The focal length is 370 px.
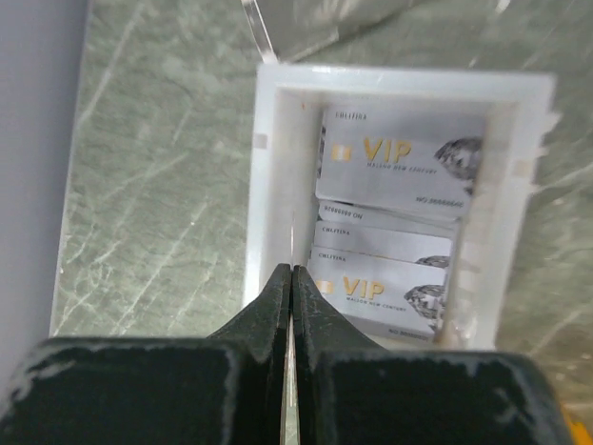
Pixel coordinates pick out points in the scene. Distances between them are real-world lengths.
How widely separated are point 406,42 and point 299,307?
19.0cm

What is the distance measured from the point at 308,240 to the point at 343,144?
6.7cm

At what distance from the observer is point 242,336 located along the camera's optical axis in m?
0.077

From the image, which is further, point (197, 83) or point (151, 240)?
point (151, 240)

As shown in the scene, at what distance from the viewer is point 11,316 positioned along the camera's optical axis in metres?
0.362

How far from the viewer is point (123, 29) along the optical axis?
27.8cm

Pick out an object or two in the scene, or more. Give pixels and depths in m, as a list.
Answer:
- thin silver plastic credit card [350, 277]: 0.247 m

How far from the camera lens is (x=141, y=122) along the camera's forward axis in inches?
11.32

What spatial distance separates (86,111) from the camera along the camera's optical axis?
11.90 inches

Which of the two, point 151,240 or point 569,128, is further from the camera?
point 151,240

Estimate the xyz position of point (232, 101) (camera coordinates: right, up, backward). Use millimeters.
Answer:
(-45, 84, -261)

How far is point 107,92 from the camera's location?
0.961 ft

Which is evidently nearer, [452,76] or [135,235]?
[452,76]

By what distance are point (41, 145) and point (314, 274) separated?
0.881 feet

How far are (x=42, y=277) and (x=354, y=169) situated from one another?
340 mm

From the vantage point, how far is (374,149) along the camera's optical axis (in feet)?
0.752

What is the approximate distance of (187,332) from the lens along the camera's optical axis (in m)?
0.311

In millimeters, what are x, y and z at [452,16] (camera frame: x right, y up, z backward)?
(89, 117, -210)
